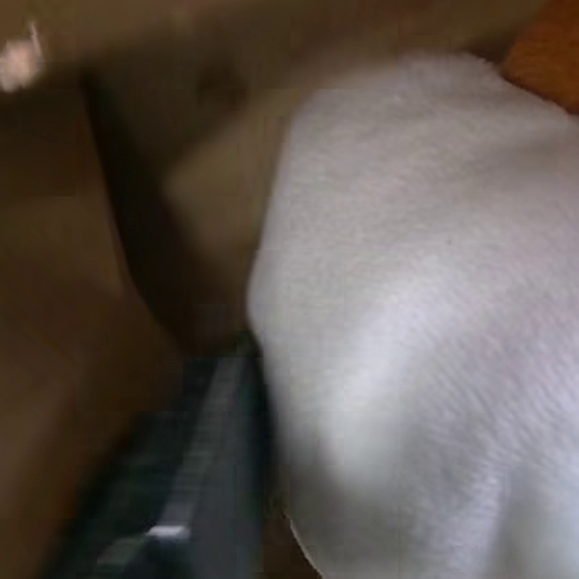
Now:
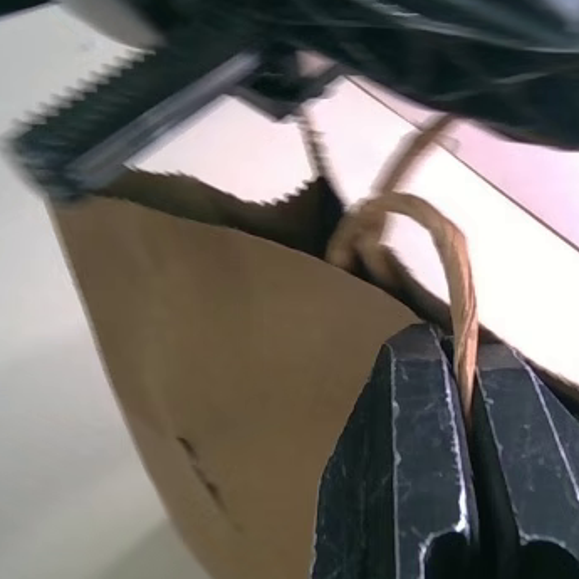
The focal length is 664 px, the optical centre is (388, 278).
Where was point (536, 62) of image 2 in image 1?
moved
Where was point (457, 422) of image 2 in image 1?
on the gripper
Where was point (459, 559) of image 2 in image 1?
on the gripper
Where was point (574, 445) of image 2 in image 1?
on the gripper
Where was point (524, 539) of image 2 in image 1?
on the gripper
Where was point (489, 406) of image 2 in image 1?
on the gripper
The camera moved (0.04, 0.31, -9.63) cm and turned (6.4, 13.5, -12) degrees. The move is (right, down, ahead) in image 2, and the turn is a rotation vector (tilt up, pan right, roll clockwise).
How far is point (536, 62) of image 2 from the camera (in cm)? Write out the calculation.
In image 1: it moved, so can't triangulate
Depth by eye ≈ 8.8 cm
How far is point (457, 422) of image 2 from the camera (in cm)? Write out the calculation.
In image 1: it moves with the camera, so can't triangulate
Depth by eye ≈ 7.1 cm
